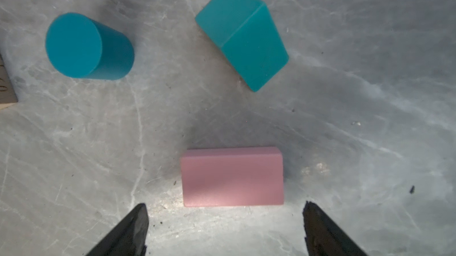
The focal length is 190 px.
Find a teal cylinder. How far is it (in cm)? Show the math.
Position in the image: (90, 51)
Edges: (76, 77), (101, 23)
Apparent size = sqrt((101 - 76)^2 + (77 - 23)^2) = 60 px
Real size: about 2.9 cm
Distance = focal length * real size / apparent size = 190 * 2.9 / 60 = 9.2 cm
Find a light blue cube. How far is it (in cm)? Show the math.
Position in the image: (235, 20)
Edges: (223, 53), (270, 14)
Apparent size = sqrt((270 - 223)^2 + (53 - 14)^2) = 61 px
Real size: about 2.9 cm
Distance = focal length * real size / apparent size = 190 * 2.9 / 61 = 9.0 cm
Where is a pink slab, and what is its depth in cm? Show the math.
Position in the image: (229, 177)
Edges: (182, 178), (282, 175)
Apparent size = sqrt((282 - 182)^2 + (178 - 175)^2) = 100 px
Real size: about 5.9 cm
Distance = focal length * real size / apparent size = 190 * 5.9 / 100 = 11.2 cm
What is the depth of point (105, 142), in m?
0.131
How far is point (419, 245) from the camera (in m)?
0.126
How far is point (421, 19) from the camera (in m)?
0.115
